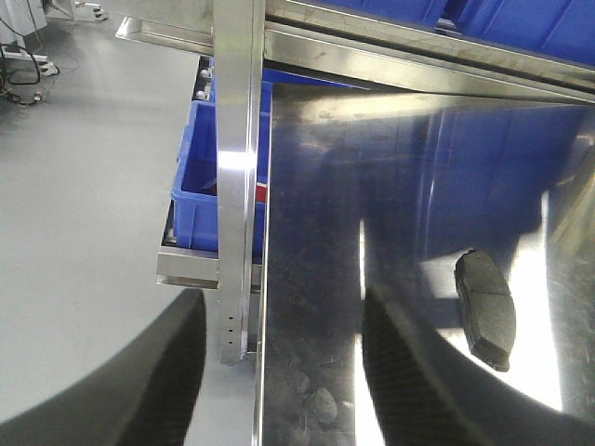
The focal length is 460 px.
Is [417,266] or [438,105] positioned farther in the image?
[438,105]

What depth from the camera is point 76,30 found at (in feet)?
8.343

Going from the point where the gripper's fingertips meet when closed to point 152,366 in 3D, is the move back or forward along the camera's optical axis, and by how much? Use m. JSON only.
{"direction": "back", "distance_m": 0.041}

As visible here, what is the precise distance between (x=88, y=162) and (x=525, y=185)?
1640 mm

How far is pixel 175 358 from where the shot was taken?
0.089 metres

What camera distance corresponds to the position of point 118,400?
0.226 ft

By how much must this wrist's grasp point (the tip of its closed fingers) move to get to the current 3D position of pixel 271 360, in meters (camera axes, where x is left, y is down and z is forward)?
(0.012, 0.081, 0.206)

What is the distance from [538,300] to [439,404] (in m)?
0.372

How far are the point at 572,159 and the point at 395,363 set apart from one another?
0.582 m

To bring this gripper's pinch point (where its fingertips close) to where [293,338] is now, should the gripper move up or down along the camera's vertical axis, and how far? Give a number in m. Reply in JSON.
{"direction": "down", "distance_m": 0.070}

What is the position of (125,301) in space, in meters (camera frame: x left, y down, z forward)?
(0.466, 0.282, 1.326)

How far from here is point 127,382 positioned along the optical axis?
0.245 ft

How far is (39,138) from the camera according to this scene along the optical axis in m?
1.868

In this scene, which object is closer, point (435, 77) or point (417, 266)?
point (417, 266)

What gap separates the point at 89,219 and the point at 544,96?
4.530 ft

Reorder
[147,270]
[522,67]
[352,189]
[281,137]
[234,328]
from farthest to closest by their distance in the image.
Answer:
[147,270]
[234,328]
[522,67]
[281,137]
[352,189]

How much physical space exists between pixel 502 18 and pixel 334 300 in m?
0.549

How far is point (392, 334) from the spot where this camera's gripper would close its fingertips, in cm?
3.2

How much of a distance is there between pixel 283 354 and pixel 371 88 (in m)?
0.437

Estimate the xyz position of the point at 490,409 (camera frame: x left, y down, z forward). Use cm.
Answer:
(-2.9, 3.0, 6.7)

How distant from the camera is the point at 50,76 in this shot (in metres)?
2.116

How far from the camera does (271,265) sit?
0.392 metres

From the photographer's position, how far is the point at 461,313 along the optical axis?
1.218ft

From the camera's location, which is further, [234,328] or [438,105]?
[234,328]

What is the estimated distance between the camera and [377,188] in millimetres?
487

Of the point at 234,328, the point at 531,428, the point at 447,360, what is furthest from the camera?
the point at 234,328

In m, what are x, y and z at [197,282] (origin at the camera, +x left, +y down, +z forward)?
(0.213, 0.189, 1.091)
